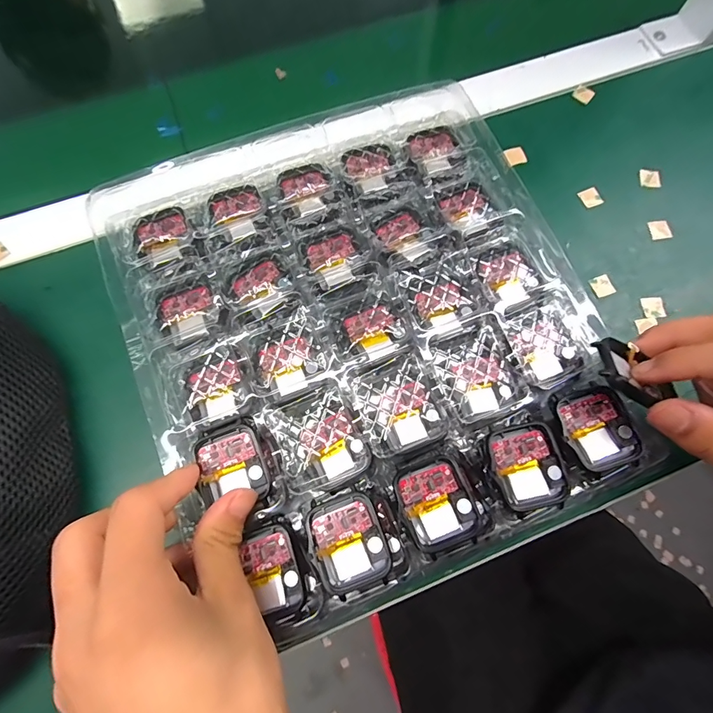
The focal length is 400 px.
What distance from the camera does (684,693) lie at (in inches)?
10.74

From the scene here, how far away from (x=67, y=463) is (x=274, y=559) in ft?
0.448

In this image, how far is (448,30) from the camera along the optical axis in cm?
67.1

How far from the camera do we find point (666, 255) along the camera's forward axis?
0.962ft

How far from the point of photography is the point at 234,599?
17.0 centimetres

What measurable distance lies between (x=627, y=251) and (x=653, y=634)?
307mm

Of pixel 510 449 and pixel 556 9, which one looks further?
pixel 556 9

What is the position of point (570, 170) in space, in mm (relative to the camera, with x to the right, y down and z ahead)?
(172, -149, 318)

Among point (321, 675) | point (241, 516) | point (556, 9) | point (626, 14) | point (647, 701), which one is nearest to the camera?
point (241, 516)

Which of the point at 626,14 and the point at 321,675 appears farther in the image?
the point at 626,14

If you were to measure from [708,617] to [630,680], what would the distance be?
0.123 metres

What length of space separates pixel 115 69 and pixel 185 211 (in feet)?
3.045

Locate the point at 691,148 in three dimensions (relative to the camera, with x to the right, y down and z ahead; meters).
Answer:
(0.272, -0.169, 0.321)

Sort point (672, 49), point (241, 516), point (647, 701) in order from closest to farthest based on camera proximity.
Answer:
point (241, 516), point (647, 701), point (672, 49)

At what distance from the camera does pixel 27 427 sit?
0.220m

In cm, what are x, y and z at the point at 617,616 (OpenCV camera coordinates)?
(22.0, 21.9, 33.4)

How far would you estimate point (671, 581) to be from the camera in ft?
1.187

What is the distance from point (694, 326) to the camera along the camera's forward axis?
208 millimetres

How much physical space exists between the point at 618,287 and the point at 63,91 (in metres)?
1.104

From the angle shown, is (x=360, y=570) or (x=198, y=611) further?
(x=360, y=570)

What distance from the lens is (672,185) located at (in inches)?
12.19

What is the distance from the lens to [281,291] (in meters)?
0.242

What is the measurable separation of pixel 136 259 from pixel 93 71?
0.923 metres
